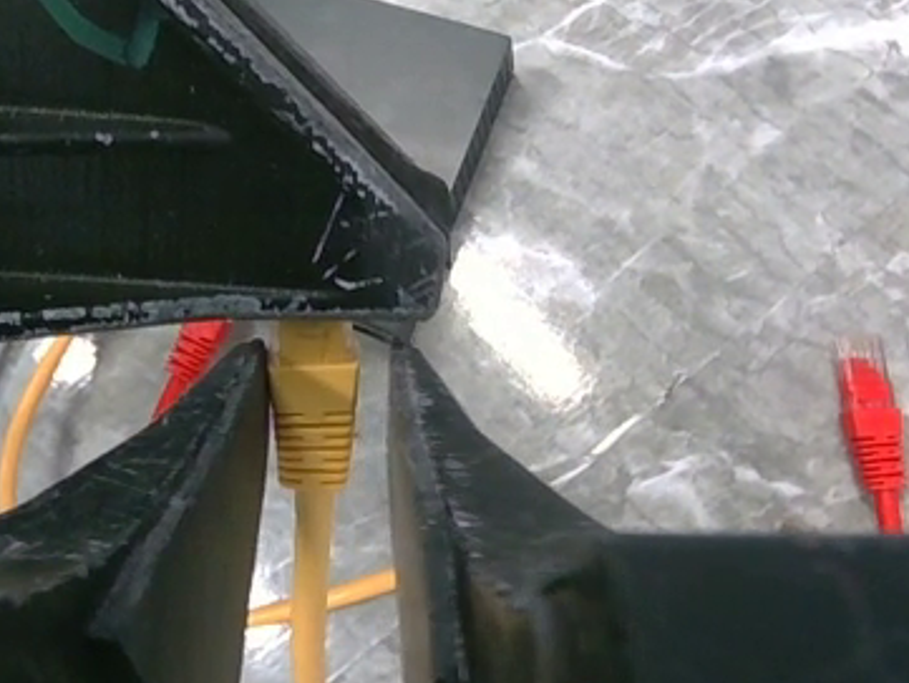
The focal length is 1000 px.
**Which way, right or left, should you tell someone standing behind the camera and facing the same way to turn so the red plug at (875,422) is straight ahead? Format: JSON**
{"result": "right"}

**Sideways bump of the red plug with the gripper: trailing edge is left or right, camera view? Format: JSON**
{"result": "left"}

